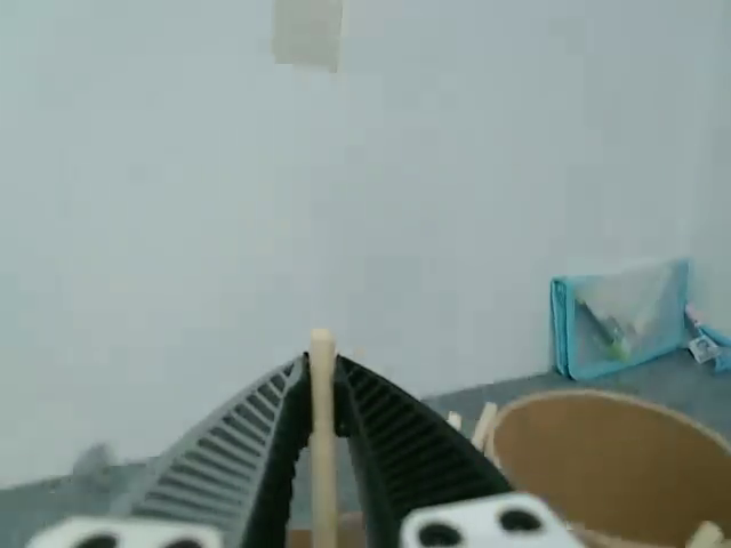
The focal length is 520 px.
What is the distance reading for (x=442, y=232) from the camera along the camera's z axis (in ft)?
1.80

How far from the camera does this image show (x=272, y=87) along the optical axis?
440mm

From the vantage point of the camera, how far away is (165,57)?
402 mm

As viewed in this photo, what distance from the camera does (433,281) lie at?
566mm

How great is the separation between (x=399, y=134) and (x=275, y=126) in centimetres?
12.0

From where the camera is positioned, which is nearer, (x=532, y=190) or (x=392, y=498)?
(x=392, y=498)

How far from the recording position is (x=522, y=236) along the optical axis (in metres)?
0.60

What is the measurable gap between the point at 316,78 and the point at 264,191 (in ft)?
0.35

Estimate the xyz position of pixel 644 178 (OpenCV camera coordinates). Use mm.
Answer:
(357, -113, 643)

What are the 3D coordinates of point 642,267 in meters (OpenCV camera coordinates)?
(0.373, -0.003, 0.678)

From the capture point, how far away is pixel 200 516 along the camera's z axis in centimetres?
7.8

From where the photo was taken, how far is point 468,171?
21.20 inches

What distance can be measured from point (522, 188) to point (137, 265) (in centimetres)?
40.1

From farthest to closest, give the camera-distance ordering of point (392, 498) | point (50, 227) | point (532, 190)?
point (532, 190) → point (50, 227) → point (392, 498)

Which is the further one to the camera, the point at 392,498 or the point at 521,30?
the point at 521,30

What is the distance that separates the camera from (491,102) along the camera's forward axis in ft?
1.72

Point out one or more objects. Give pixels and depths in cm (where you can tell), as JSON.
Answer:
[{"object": "paper cup", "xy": [605, 462]}, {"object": "blue pouch", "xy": [623, 331], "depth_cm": 69.6}, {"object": "chopstick", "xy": [322, 458]}]

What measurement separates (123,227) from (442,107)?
310mm
